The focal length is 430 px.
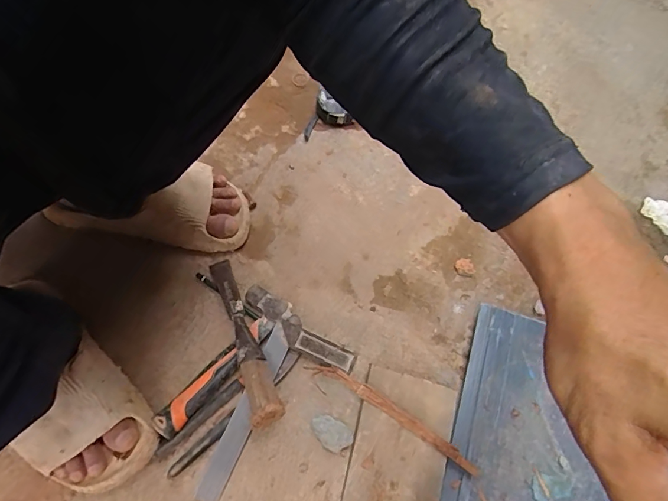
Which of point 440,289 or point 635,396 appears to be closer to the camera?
point 635,396

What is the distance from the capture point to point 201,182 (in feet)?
2.031

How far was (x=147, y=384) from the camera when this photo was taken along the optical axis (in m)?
0.541

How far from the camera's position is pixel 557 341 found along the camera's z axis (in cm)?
18.6

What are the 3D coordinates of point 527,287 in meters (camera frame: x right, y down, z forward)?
(0.283, 0.054, 0.631)

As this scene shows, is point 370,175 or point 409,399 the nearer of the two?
point 409,399

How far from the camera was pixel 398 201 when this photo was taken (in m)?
0.677

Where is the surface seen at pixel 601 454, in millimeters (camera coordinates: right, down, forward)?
(105, 80, 169)

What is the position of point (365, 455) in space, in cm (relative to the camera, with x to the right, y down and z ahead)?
(3.6, 23.9, 50.1)

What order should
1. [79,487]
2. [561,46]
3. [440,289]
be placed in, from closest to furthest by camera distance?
[79,487] < [440,289] < [561,46]

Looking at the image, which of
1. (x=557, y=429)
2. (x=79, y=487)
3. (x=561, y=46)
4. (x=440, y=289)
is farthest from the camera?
(x=561, y=46)

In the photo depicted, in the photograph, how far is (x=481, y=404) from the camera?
21.32 inches

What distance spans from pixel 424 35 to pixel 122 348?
51.6cm

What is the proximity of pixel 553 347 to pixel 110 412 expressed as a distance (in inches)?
18.56

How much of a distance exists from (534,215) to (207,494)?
493 mm

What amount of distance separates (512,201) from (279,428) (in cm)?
43.4

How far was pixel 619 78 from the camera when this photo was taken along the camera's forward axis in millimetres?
820

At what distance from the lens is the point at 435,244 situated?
25.77 inches

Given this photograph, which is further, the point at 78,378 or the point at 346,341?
the point at 346,341

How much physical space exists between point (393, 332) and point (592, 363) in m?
0.435

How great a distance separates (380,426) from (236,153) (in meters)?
0.462

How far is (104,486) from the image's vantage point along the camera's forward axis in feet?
1.565

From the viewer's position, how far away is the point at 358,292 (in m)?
0.624
